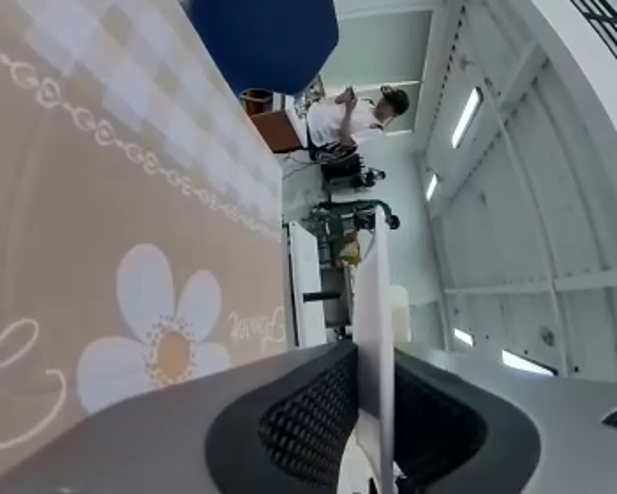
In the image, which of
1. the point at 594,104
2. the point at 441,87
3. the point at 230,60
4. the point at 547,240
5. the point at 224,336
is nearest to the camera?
the point at 224,336

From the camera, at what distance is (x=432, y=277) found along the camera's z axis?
4.395m

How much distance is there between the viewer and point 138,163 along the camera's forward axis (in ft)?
0.648

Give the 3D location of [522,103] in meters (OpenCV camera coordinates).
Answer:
(2.086, -1.400, 1.846)

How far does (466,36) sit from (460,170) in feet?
6.631

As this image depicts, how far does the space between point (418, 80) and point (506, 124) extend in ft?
7.909

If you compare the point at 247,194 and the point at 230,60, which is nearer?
the point at 247,194

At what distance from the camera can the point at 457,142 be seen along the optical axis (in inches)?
120.30

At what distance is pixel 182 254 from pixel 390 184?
5.022m

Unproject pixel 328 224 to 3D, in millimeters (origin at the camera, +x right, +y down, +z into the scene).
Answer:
(312, -343, 4144)

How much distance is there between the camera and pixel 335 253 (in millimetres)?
4258

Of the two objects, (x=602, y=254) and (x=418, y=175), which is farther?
(x=418, y=175)

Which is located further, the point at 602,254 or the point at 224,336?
the point at 602,254

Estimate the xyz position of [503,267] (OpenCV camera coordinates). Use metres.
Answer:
(2.539, 0.338, 2.936)

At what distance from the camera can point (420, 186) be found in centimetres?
467.1

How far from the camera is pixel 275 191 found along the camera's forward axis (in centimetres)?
50.7

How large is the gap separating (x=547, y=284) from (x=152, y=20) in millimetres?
2870

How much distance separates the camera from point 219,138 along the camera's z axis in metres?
0.322

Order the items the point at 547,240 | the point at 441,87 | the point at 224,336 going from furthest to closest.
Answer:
the point at 441,87 → the point at 547,240 → the point at 224,336

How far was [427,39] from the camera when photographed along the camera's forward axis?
3069mm

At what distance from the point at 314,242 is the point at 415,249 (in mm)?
3587

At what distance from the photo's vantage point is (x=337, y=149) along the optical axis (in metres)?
1.884

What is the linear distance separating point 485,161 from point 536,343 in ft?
7.919
